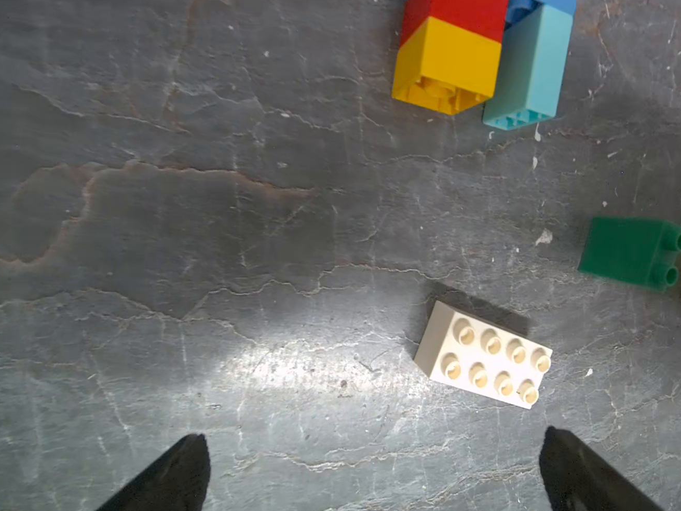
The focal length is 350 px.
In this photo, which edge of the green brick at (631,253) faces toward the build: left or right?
left
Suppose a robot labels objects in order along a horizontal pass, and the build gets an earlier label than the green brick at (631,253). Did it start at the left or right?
left
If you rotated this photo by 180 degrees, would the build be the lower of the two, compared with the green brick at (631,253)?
yes
